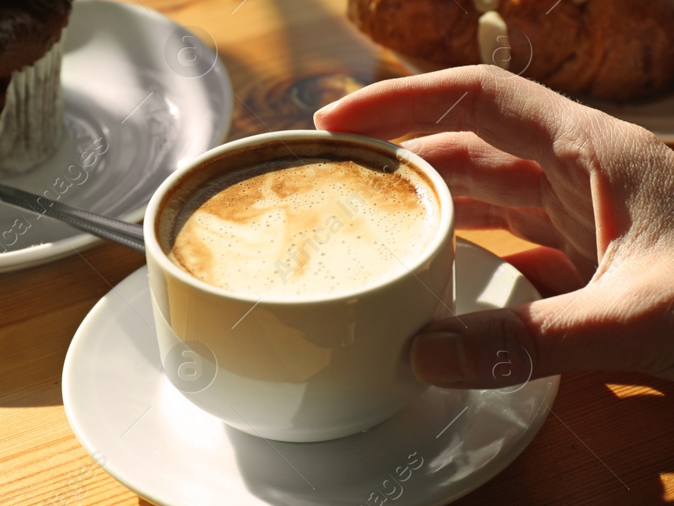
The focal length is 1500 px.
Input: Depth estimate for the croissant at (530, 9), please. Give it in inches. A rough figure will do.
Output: 20 inches
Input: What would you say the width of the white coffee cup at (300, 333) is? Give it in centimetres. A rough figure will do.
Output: 7 centimetres
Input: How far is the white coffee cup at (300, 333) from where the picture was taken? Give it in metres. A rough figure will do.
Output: 0.35 metres
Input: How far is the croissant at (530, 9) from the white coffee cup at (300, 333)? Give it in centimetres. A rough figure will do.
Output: 19 centimetres
